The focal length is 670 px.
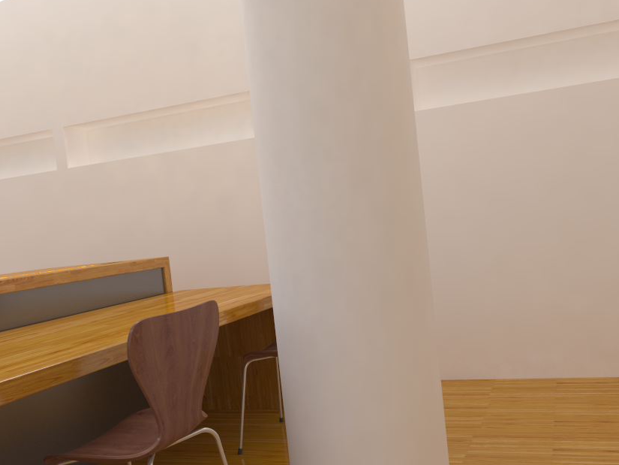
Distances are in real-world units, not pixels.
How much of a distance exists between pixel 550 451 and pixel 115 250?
2.81 metres

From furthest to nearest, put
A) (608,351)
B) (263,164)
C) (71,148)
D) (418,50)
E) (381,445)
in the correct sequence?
(71,148), (418,50), (608,351), (263,164), (381,445)

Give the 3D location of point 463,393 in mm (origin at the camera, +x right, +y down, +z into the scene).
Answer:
(725, 757, 3113)

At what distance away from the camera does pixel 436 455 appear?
1.65 metres

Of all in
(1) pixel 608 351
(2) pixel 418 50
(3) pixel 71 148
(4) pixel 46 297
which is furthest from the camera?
(3) pixel 71 148

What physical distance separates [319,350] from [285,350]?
0.12m

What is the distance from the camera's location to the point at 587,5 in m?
3.10

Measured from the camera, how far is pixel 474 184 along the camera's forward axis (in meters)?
3.31

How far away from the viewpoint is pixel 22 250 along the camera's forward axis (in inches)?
172

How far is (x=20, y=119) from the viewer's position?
4.32 metres

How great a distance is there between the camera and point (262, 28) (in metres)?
1.64

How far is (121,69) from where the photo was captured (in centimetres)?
403

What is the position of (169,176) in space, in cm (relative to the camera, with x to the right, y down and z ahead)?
(-83, -33, 394)

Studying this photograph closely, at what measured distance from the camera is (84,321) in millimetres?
2352

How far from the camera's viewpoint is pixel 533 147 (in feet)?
10.5

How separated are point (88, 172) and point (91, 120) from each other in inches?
12.5

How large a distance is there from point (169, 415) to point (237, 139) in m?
2.67

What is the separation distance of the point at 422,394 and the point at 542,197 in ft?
6.13

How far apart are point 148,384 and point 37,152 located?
356 centimetres

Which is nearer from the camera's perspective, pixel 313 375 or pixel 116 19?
pixel 313 375

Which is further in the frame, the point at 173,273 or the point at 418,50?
the point at 173,273

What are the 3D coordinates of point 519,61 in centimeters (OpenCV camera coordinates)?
(107, -87, 342)

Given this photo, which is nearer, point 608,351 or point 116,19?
point 608,351
